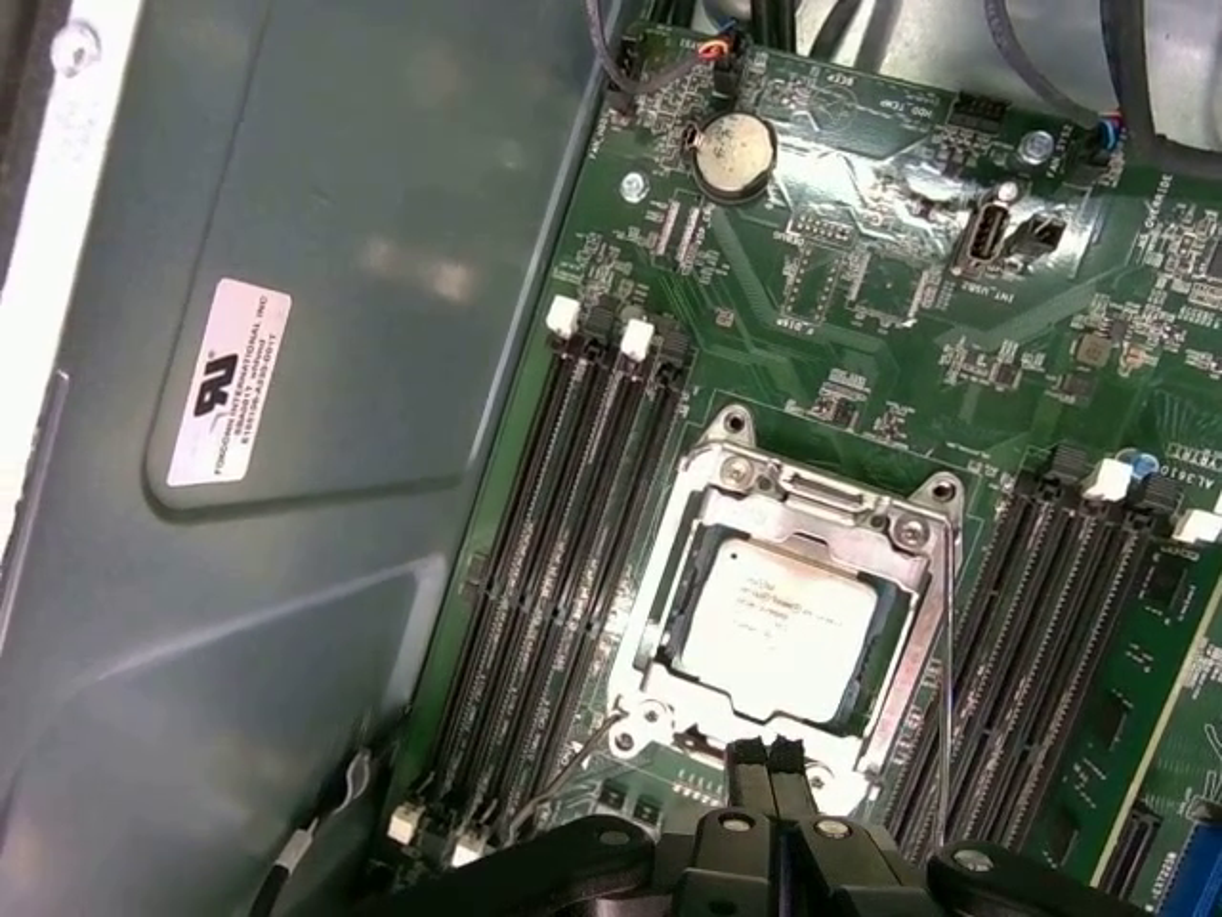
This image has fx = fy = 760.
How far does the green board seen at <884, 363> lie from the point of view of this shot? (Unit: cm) 19.3 cm.
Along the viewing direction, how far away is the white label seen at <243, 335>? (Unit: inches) 4.2 in.
